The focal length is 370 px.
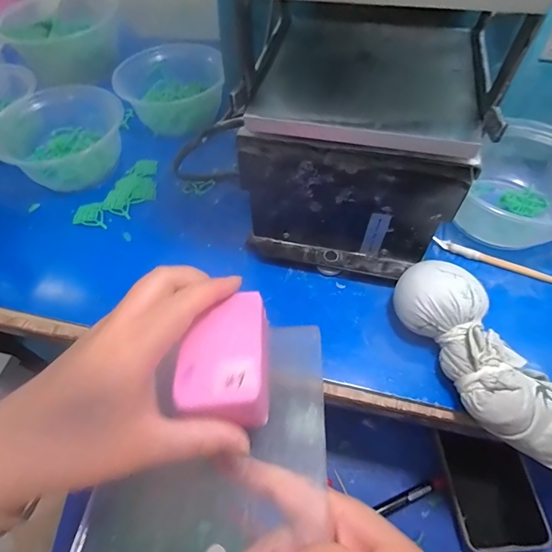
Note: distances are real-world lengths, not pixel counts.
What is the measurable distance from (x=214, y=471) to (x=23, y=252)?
0.310 metres

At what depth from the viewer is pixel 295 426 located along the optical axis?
22.4 cm

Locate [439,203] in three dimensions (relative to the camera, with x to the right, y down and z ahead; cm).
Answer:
(11.2, -5.0, 25.8)

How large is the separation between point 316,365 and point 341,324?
0.209 ft

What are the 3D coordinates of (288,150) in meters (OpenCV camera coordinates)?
(0.008, -0.086, 0.254)

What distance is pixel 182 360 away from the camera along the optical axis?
0.197 meters

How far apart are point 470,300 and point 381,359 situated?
0.077m

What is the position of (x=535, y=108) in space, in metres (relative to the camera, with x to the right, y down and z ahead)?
(0.237, -0.154, 0.346)

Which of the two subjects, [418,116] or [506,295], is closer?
[418,116]

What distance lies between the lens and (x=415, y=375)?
0.283m

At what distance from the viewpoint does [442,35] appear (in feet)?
0.898

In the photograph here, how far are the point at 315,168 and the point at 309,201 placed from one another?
0.036m

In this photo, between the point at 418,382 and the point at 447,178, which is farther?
the point at 418,382

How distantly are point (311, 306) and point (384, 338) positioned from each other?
2.52 inches

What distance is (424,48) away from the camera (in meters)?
0.264

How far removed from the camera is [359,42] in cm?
27.0

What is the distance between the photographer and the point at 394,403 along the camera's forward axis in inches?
10.84

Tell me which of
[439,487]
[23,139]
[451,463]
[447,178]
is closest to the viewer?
[447,178]

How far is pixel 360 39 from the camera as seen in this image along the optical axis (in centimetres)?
27.2

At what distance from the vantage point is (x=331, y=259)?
0.327 metres

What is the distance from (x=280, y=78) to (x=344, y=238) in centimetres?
13.5

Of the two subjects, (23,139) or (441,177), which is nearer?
(441,177)

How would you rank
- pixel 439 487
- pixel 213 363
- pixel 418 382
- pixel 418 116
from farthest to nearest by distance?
1. pixel 439 487
2. pixel 418 382
3. pixel 418 116
4. pixel 213 363
